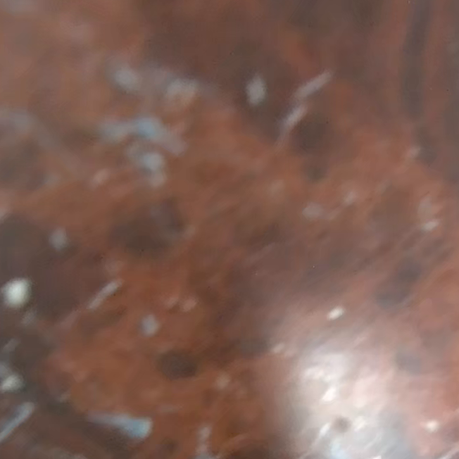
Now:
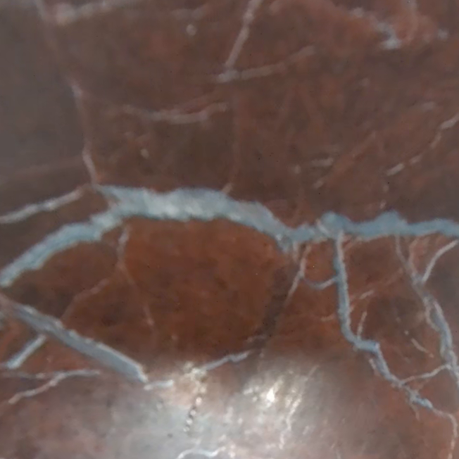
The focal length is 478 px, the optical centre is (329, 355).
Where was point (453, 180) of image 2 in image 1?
out of view
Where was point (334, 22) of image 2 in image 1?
out of view
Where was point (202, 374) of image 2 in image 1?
out of view
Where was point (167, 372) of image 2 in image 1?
out of view
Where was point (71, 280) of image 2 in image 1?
out of view
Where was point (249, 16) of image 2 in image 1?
out of view
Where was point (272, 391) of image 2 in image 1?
out of view
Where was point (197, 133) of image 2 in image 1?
out of view
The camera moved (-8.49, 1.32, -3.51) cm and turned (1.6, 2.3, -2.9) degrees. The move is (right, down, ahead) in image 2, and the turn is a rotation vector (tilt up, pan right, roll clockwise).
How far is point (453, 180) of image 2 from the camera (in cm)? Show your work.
In image 1: out of view, so can't triangulate
Depth ≈ 7.4 cm
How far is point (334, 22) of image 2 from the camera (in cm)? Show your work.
In image 1: out of view, so can't triangulate
Depth ≈ 6.0 cm
